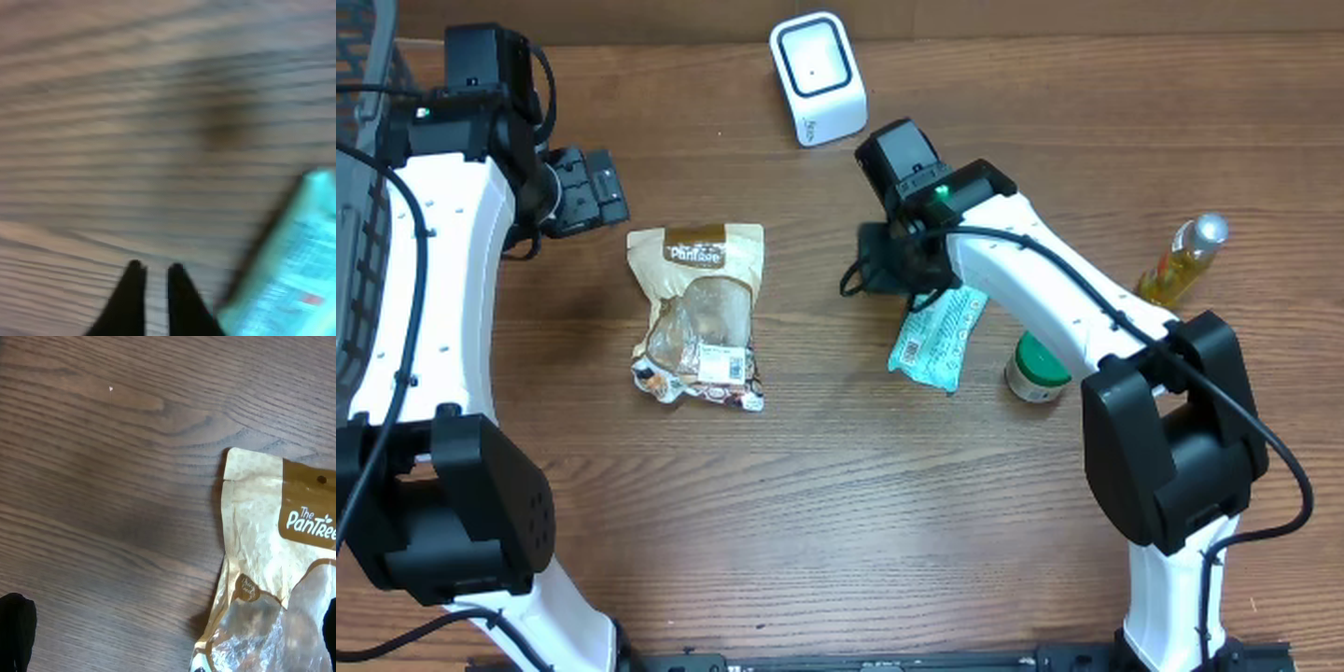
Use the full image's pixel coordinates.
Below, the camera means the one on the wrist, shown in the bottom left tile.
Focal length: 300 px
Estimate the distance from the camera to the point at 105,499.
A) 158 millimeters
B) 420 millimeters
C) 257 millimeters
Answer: C
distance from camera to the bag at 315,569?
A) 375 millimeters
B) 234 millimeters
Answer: B
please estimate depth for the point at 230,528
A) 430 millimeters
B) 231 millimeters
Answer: B
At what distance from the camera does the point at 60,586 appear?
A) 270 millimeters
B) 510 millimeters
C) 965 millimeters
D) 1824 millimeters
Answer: A
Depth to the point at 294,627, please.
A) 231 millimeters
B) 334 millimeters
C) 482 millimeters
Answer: A
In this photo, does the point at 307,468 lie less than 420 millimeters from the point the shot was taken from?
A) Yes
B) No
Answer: A
